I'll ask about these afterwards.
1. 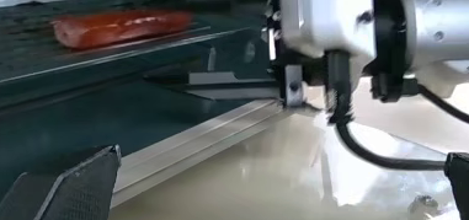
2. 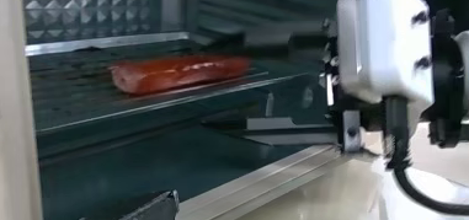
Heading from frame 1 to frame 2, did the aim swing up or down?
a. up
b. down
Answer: a
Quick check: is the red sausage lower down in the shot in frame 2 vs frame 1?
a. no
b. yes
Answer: b
